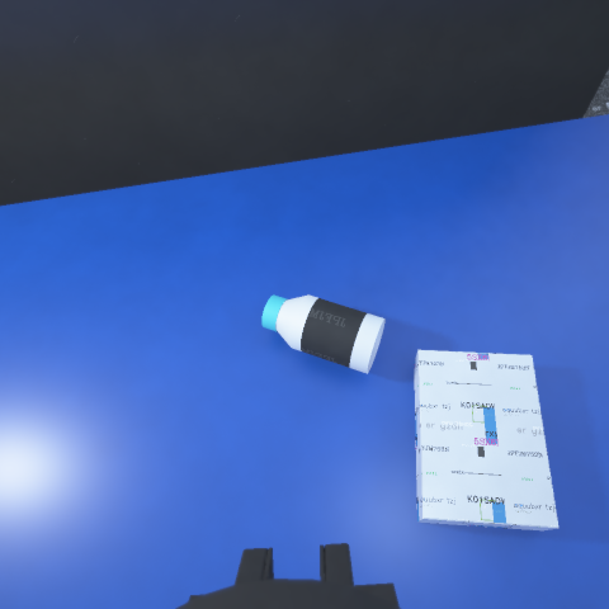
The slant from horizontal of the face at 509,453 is 0 degrees.
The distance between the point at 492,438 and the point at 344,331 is 5.4 inches.
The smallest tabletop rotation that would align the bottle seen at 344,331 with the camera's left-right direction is 22 degrees.
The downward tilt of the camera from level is 60 degrees.
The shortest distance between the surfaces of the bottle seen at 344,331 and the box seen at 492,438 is 1.3 inches.
